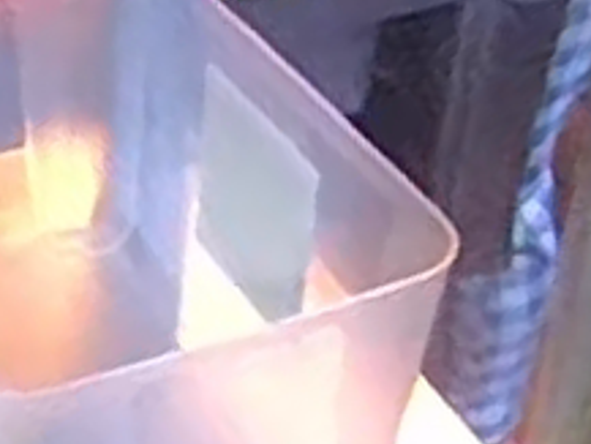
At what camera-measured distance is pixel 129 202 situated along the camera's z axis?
56.2cm

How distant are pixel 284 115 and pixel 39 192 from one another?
0.14m

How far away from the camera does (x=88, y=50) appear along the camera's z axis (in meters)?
0.55

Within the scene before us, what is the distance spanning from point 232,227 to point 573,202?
0.15 meters

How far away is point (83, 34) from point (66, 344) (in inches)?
4.07

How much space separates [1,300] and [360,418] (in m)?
0.18

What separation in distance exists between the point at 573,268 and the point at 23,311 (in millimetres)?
228

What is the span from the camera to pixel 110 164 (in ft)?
1.85

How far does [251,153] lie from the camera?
0.48 metres

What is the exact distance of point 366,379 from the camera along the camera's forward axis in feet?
1.32

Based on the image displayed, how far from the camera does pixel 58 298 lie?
0.56 m

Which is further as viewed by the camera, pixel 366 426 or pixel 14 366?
pixel 14 366

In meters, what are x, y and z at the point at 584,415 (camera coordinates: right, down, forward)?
(0.069, 0.047, 0.405)

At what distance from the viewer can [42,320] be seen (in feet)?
1.81

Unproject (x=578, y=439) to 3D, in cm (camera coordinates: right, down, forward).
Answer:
(6.8, 5.3, 40.9)

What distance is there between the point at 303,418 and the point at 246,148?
0.342 ft

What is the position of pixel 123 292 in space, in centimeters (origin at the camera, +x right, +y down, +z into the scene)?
(-6.1, 2.5, 58.2)

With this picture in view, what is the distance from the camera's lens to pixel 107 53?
0.54 meters

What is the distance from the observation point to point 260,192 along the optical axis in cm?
48.2
